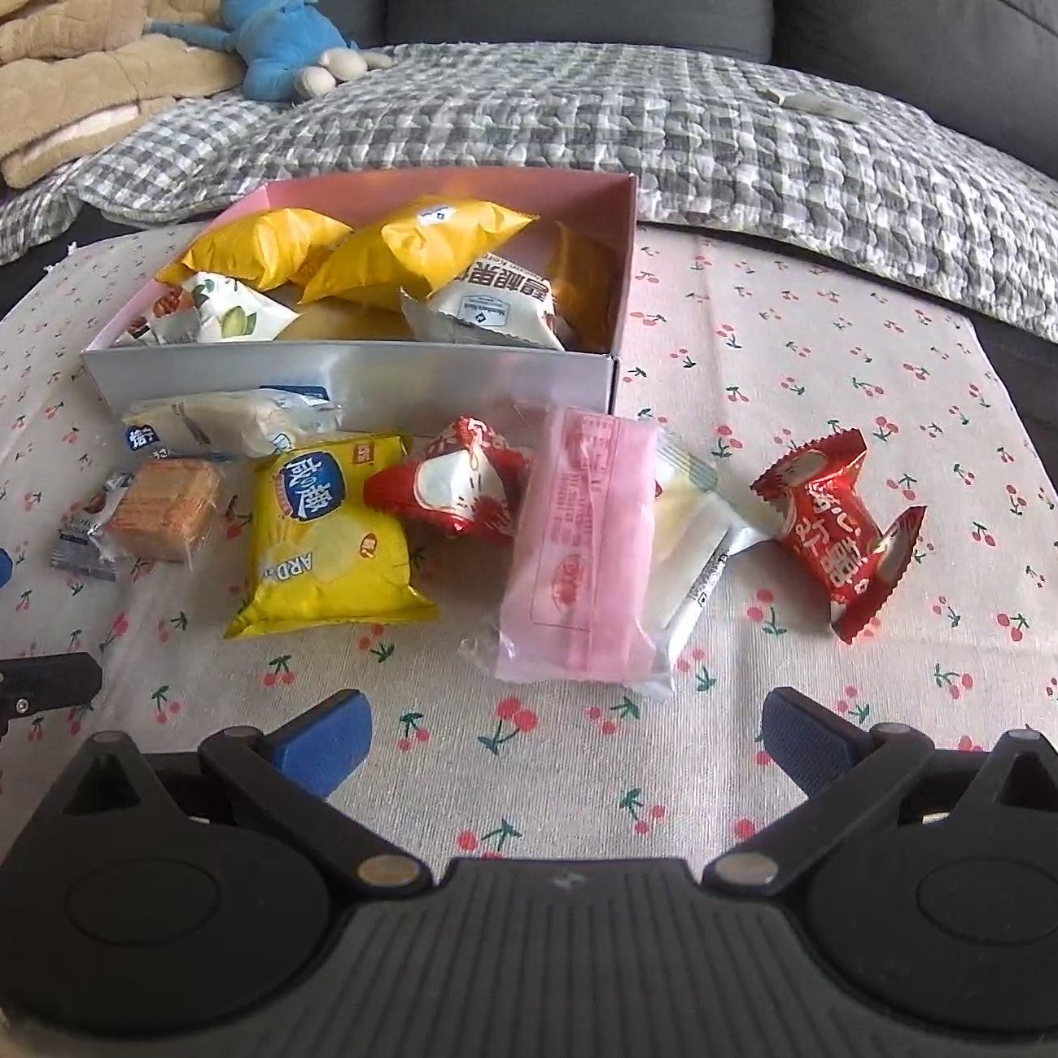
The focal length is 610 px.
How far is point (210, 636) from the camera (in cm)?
18.1
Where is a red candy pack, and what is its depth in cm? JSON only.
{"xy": [831, 531], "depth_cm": 18.4}
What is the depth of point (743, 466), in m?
0.235
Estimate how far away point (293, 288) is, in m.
0.303
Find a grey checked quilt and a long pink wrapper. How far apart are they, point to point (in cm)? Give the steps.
Grey checked quilt: at (894, 196), depth ≈ 32.4 cm
Long pink wrapper: at (573, 601), depth ≈ 15.3 cm
Gap in the image plane ≈ 34.7 cm
Depth gap = 32.4 - 15.3 = 17.1 cm
Total distance = sqrt(gap in the image plane^2 + depth gap^2) = sqrt(34.7^2 + 17.1^2) = 38.7 cm
